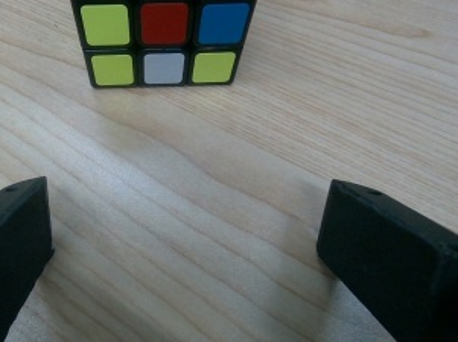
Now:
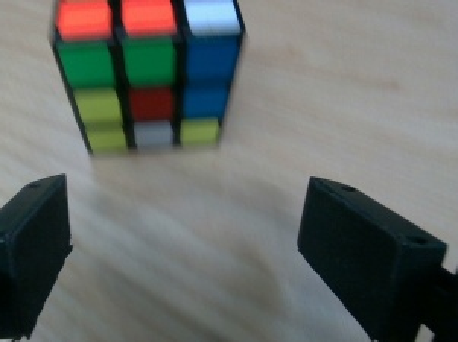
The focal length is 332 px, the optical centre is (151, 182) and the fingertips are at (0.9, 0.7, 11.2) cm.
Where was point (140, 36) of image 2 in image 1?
out of view
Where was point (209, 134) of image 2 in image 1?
[224, 72]
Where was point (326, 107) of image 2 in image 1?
[349, 53]
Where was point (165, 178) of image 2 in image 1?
[173, 113]
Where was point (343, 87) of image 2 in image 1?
[368, 34]
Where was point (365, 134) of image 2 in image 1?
[391, 83]
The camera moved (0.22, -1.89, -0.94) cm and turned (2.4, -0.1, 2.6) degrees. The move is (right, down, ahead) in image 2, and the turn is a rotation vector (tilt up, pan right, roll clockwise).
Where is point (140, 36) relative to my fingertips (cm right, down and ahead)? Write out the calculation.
In image 1: out of view, so can't triangulate
Depth by eye ~ 9.4 cm
Right of the camera = (x - centre x) * depth / focal length = (140 - 151) * 9.4 / 332 = -0.3 cm
Down from the camera = (y - centre y) * depth / focal length = (36 - 182) * 9.4 / 332 = -4.1 cm
Offset = (right, down, depth) - fingertips = (-0.3, -4.1, 9.4) - (0.9, 0.7, 11.2) = (-1.2, -4.8, -1.8) cm
Between the fingers? no
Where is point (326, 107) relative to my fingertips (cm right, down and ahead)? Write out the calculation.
In image 1: (349, 53)
Lens distortion: small
Without the rotation = (349, 53) rotated by (-2.4, 0.1, -2.6) degrees = (341, 60)
Parallax in y = 60 - 107 = -47 px
Pixels from centre = 60 - 182 = -122 px
Depth = (focal length * move down - pixels from centre * move ahead) / parallax = (332 * (-1.89) - (-122) * (-0.94)) / (-47) = (-627.48 - 114.68) / (-47) = -742.16 / (-47) = 15.8 cm
Right of the camera = (x - centre x) * depth / focal length = (326 - 151) * 15.8 / 332 = 8.3 cm
Down from the camera = (y - centre y) * depth / focal length = (107 - 182) * 15.8 / 332 = -3.6 cm
Offset = (right, down, depth) - fingertips = (8.3, -3.6, 15.8) - (0.9, 0.7, 11.2) = (7.4, -4.3, 4.6) cm
Between the fingers? no
